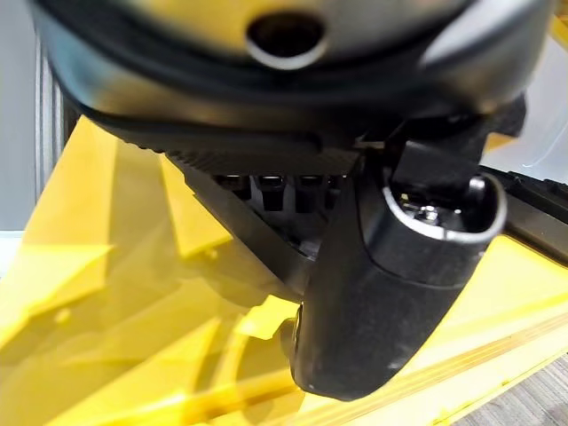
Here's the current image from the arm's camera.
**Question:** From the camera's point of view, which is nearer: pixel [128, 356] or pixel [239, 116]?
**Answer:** pixel [239, 116]

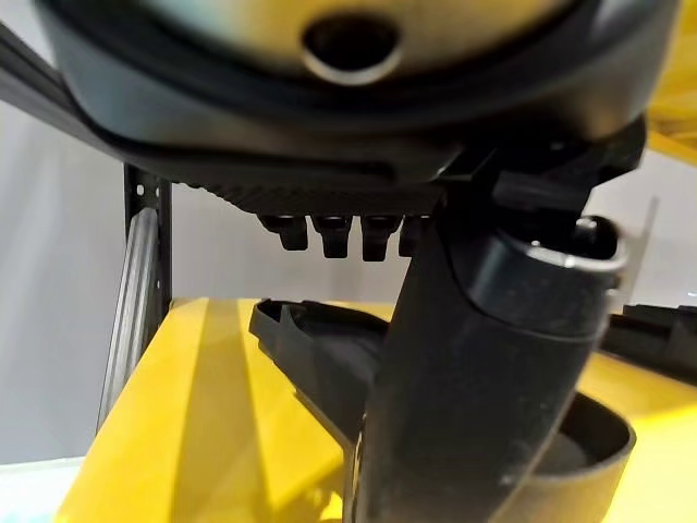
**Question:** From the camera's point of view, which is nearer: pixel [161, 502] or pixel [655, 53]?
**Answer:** pixel [655, 53]

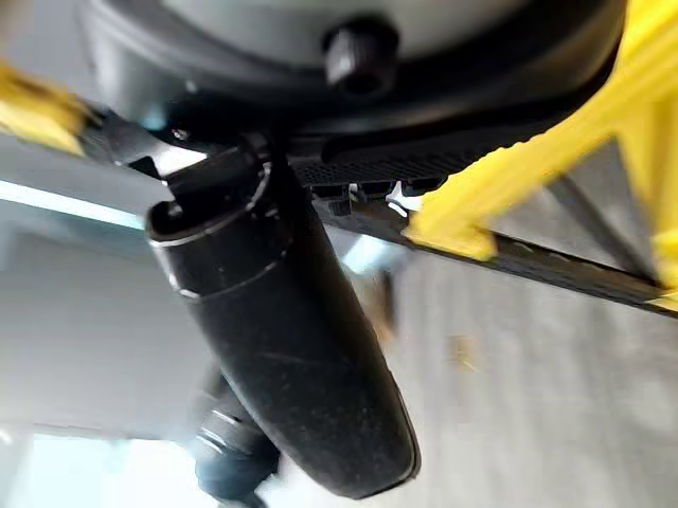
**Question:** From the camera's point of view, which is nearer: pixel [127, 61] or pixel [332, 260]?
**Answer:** pixel [127, 61]

